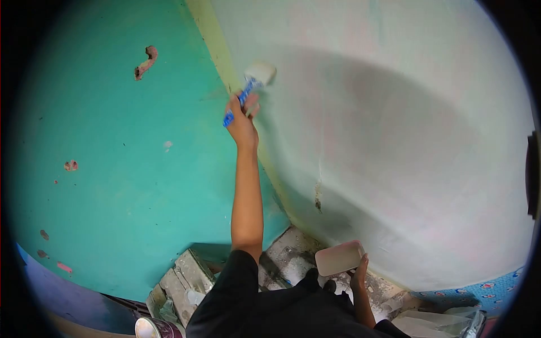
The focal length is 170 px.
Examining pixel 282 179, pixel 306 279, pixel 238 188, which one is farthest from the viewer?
pixel 306 279

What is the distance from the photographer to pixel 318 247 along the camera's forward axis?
1.47m

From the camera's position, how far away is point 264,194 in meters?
1.07

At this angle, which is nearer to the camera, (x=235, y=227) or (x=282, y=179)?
(x=235, y=227)

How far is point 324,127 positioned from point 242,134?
0.680ft

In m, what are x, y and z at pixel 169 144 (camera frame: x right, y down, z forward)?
(-0.381, -0.115, 0.541)

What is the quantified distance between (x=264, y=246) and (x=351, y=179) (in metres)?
1.20

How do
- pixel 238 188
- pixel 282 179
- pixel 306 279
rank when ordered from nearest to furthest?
1. pixel 238 188
2. pixel 282 179
3. pixel 306 279

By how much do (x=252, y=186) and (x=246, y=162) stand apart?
0.06 m

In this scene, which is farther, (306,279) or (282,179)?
(306,279)

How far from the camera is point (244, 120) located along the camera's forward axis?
37.0 cm

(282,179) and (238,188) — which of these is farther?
(282,179)

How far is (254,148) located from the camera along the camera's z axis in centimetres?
39.8

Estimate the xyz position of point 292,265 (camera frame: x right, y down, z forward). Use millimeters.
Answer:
(165, 829, 1436)

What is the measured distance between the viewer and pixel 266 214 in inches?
47.19

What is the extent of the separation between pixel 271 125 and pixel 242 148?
9.29 inches

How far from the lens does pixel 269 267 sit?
4.854 feet

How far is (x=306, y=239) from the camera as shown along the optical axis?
61.83 inches

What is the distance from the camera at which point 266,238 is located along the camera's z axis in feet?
4.56

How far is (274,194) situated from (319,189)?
0.46 meters

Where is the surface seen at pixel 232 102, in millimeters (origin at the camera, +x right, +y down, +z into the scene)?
(-95, -165, 361)

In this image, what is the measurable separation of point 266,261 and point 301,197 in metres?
0.97

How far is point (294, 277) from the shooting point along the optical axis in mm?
1347
